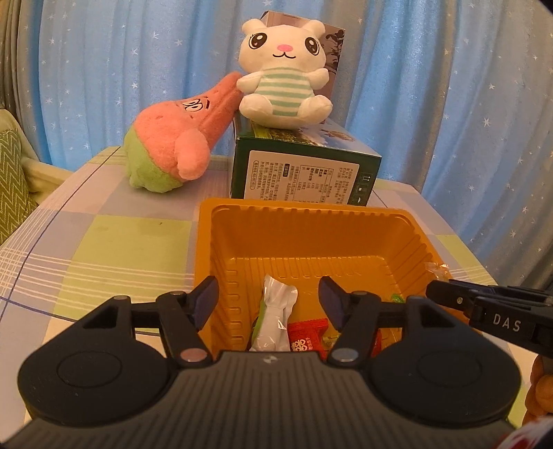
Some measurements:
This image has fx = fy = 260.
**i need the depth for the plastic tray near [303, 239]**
30.2cm

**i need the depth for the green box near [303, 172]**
32.9cm

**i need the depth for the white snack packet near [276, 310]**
22.5cm

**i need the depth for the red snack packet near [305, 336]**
20.9cm

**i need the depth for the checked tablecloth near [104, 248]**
27.1cm

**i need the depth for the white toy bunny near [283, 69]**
29.0cm

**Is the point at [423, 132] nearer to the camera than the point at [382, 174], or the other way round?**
the point at [423, 132]

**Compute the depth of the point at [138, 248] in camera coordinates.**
28.6cm

